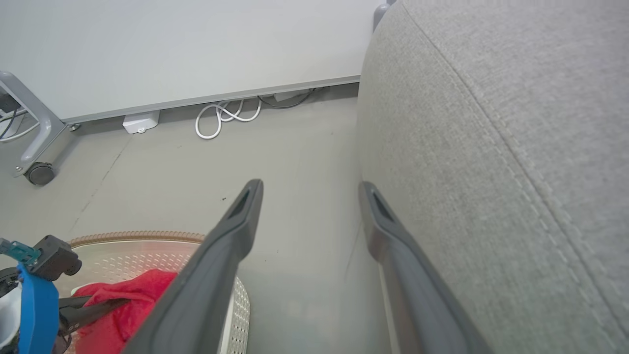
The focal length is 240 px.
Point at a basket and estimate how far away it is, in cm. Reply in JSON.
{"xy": [137, 235], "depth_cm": 30.5}
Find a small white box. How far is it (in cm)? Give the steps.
Location: (141, 122)
Endpoints: (123, 125), (158, 120)
Apparent span = sqrt((158 - 123)^2 + (125 - 120)^2) = 35 px
Real span: about 9.9 cm
Distance from the camera = focal length * real span / apparent span = 240 * 9.9 / 35 = 67.9 cm
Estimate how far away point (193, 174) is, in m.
0.58
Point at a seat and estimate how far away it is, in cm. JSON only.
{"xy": [491, 123], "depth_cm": 12.3}
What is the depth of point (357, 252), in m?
0.42
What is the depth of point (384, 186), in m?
0.23
